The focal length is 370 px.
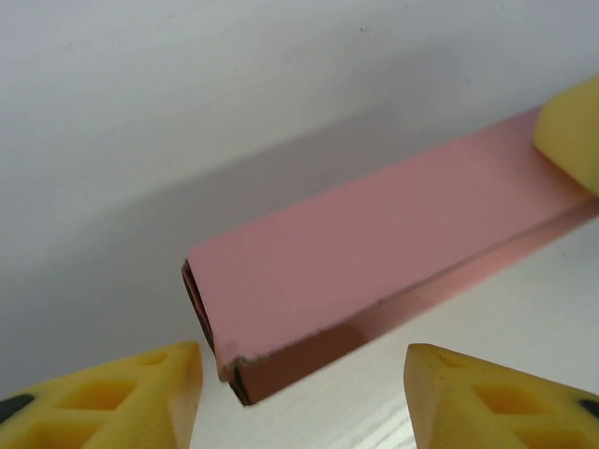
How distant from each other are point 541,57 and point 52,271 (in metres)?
0.35

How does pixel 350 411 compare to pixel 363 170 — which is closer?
pixel 350 411

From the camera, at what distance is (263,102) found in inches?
9.09

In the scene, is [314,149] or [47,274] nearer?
[47,274]

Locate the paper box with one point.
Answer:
(375, 253)

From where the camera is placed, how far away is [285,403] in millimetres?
183

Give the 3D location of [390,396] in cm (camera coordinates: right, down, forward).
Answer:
(4.9, 9.0, 19.0)

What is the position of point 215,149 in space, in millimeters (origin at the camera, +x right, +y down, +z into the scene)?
(-48, -45, 217)

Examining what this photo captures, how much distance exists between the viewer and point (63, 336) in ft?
0.59

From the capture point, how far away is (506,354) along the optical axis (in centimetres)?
20.5

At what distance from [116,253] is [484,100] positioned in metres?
0.26

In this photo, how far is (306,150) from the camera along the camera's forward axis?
0.23 metres

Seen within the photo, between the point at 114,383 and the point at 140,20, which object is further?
the point at 140,20

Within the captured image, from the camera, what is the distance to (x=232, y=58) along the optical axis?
0.24 meters

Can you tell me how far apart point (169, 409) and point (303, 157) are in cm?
17.2

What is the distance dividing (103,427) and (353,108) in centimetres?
22.1

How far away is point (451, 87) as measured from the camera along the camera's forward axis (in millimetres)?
254

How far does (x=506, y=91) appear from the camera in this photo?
10.22 inches
